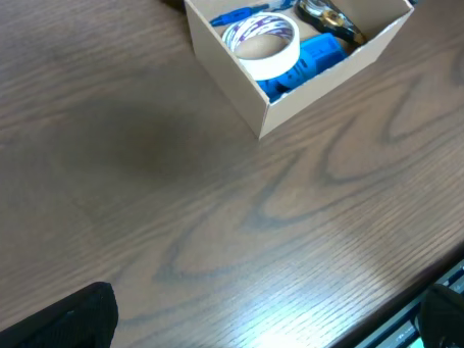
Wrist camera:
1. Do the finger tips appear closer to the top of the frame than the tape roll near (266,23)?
No.
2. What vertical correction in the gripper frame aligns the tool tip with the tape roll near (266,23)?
0.070 m up.
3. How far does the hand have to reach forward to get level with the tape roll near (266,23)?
Approximately 0.376 m.
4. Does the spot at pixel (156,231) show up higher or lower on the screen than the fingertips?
Higher.
